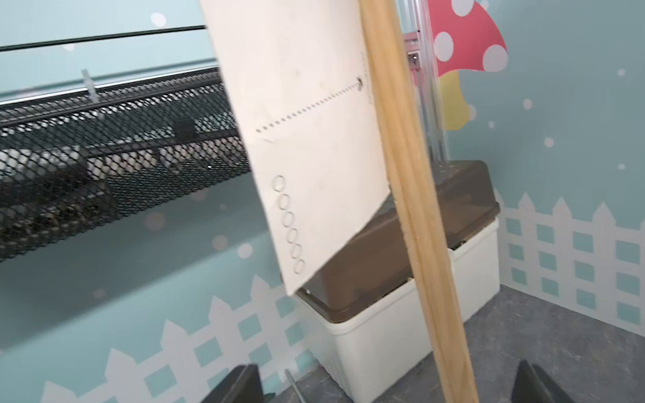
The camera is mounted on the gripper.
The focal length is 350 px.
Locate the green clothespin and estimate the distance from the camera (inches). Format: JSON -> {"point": null, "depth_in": null}
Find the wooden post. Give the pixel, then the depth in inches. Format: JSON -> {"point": [397, 131], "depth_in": 8.3}
